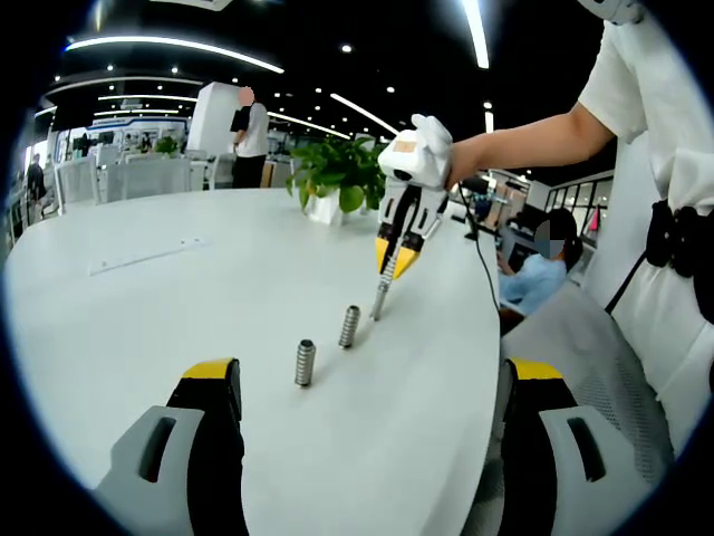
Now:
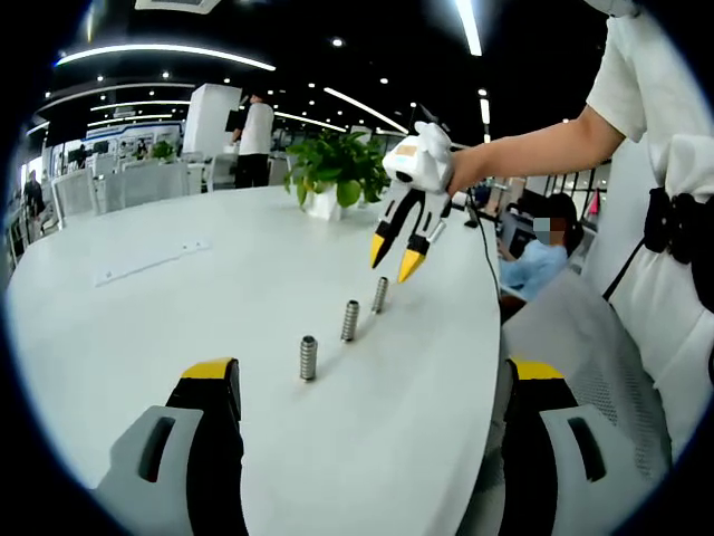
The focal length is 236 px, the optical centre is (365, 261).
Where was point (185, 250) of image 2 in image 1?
[184, 246]
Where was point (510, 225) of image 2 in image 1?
[509, 239]
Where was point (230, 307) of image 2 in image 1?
[227, 306]
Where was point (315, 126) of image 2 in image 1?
[319, 132]
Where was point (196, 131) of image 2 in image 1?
[202, 129]
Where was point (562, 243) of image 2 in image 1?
[562, 258]
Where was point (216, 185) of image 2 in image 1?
[218, 184]
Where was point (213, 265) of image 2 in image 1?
[212, 262]
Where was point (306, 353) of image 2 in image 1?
[303, 357]
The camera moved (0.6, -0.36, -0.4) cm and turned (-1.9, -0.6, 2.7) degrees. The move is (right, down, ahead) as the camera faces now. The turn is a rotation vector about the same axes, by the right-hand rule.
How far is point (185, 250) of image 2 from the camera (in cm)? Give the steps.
Match in image 1: (184, 246)
Lens distortion: too large to triangulate
Depth by eye ≈ 39.2 cm
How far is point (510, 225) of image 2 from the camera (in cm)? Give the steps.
Match in image 1: (509, 239)
Lens distortion: too large to triangulate
Depth by eye ≈ 264.2 cm
